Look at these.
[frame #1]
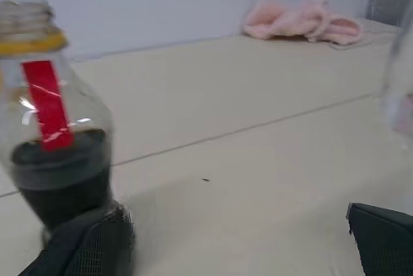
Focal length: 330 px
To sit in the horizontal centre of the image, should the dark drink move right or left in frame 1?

right

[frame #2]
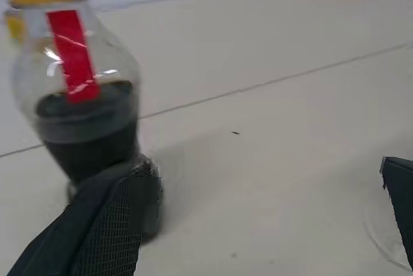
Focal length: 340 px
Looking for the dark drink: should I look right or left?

left

